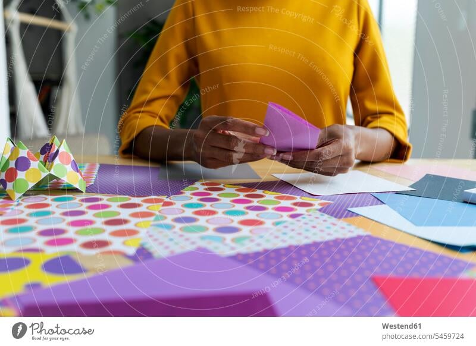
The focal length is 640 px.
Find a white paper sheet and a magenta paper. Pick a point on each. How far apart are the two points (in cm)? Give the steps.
White paper sheet: pixel (341, 182), depth ≈ 77.2 cm
Magenta paper: pixel (288, 130), depth ≈ 72.4 cm
Offset in the image plane ≈ 9.0 cm
Depth offset = 77.2 - 72.4 = 4.8 cm
Total distance = sqrt(offset in the image plane^2 + depth offset^2) = sqrt(9.0^2 + 4.8^2) = 10.2 cm
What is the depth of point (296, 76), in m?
1.042
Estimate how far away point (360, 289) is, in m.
0.491
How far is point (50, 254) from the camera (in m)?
0.531
